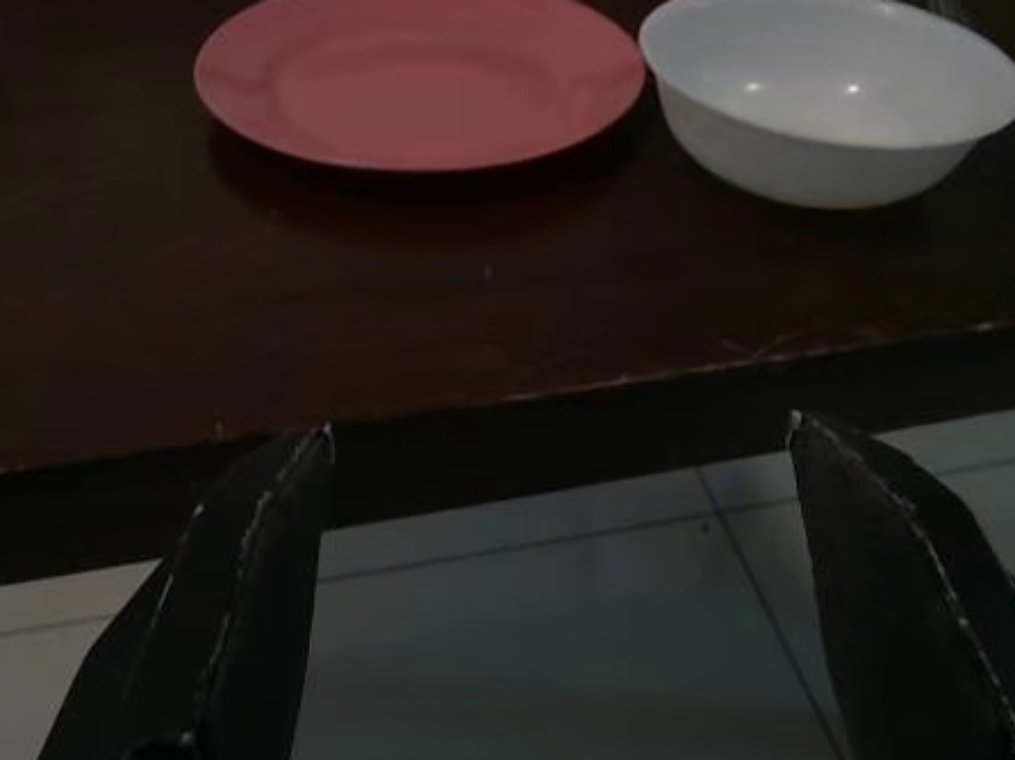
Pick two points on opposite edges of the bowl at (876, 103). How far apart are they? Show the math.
Actual span ≈ 13.0 cm
Edge pixels: (656, 79), (1011, 118)
Apparent span = sqrt((1011 - 656)^2 + (118 - 79)^2) = 357 px
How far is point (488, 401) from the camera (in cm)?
27.1
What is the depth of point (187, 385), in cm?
27.3
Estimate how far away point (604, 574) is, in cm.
103.7
